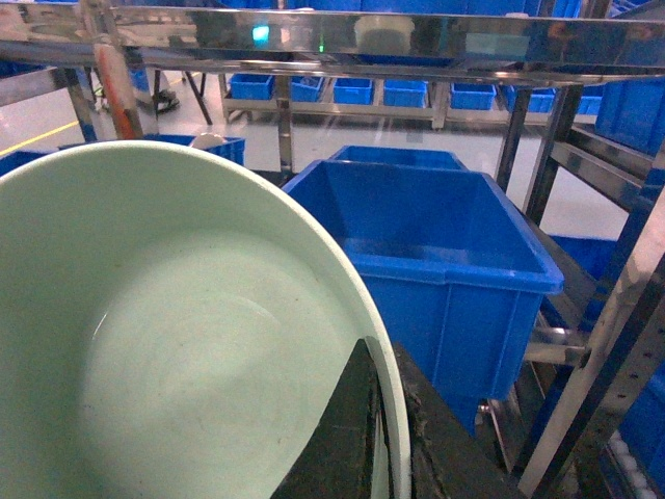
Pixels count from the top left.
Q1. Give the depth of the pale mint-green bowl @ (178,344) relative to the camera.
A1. 4.7 inches or so.

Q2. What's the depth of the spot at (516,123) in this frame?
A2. It's roughly 42.7 inches from the lens.

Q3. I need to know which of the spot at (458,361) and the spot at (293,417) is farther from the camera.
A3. The spot at (458,361) is further.

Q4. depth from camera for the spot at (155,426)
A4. Close to 4.6 inches.

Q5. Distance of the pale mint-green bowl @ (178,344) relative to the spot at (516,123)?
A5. It comes to 45.5 inches.

